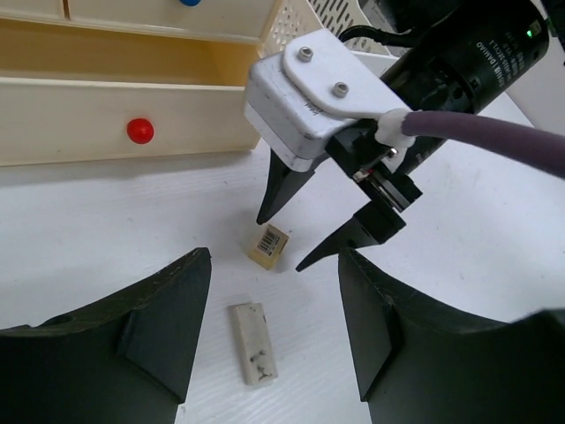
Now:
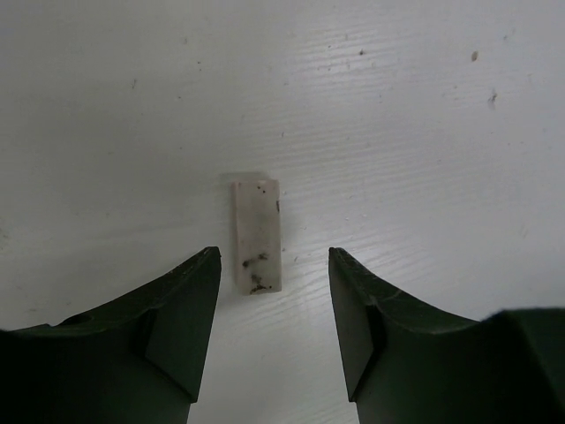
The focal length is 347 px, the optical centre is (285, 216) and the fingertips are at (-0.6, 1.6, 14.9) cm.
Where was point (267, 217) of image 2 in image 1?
[259, 326]
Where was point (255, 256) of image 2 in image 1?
[257, 353]
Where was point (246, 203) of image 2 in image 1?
[245, 319]
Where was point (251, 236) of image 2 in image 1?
[251, 339]
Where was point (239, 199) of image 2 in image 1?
[240, 316]
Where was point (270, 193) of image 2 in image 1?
[258, 311]
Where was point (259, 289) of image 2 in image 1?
[264, 377]
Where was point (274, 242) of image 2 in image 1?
[267, 343]
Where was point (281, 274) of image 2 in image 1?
[276, 365]
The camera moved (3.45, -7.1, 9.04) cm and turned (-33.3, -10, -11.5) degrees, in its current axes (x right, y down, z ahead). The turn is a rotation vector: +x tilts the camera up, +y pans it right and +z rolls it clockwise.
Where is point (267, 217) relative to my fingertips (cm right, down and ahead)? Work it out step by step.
In image 1: (259, 326)
Lens distortion: small
Corrected for the turn = (259, 326) rotated by (33.3, 10, 11.5) degrees = (320, 118)
Disparity in y = 118 - 217 = -99 px
Pixels from centre = 118 - 216 = -98 px
Depth = (focal length · move down - pixels from centre · move ahead) / disparity = (347 · (-7.1) - (-98) · 9.04) / (-99) = (-2463.7 - (-885.92)) / (-99) = -1577.78 / (-99) = 15.9 cm
Right of the camera = (x - centre x) · depth / focal length = (267 - 285) · 15.9 / 347 = -0.8 cm
Down from the camera = (y - centre y) · depth / focal length = (217 - 216) · 15.9 / 347 = 0.0 cm
Offset = (right, down, depth) - fingertips = (-0.8, 0.0, 15.9) - (-0.6, 1.6, 14.9) = (-0.2, -1.6, 1.0) cm
Is that point where the fingertips would close? no
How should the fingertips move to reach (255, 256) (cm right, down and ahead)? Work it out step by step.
In image 1: (257, 353)
Lens distortion: small
Corrected for the turn = (257, 353) rotated by (33.3, 10, 11.5) degrees = (314, 143)
Disparity in y = 143 - 256 = -113 px
Pixels from centre = 143 - 216 = -73 px
Depth = (focal length · move down - pixels from centre · move ahead) / disparity = (347 · (-7.1) - (-73) · 9.04) / (-113) = (-2463.7 - (-659.92)) / (-113) = -1803.78 / (-113) = 16.0 cm
Right of the camera = (x - centre x) · depth / focal length = (255 - 285) · 16.0 / 347 = -1.4 cm
Down from the camera = (y - centre y) · depth / focal length = (256 - 216) · 16.0 / 347 = 1.8 cm
Offset = (right, down, depth) - fingertips = (-1.4, 1.8, 16.0) - (-0.6, 1.6, 14.9) = (-0.8, 0.2, 1.1) cm
Is that point where the fingertips would close? yes
